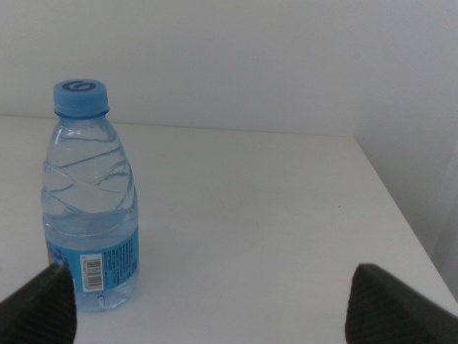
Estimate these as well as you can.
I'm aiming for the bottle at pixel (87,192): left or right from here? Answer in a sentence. Relative to the end effector, the bottle at pixel (87,192) falls on the left.
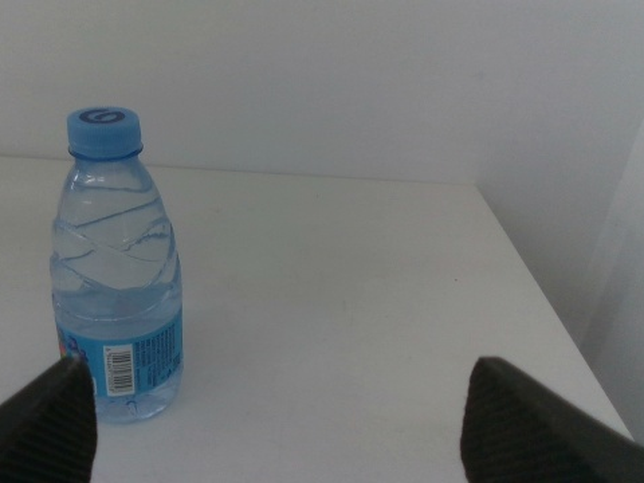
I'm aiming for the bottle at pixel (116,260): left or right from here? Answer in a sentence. Relative to the end effector, the bottle at pixel (116,260) falls on the left.
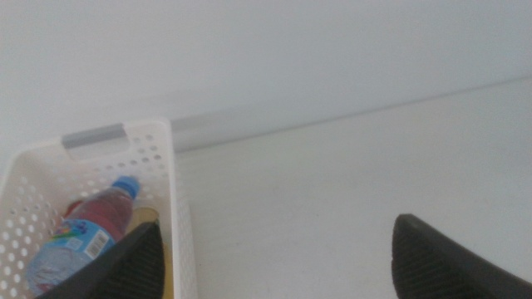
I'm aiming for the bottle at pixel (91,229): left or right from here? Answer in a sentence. Relative to the end effector, the bottle at pixel (91,229) falls on the left.
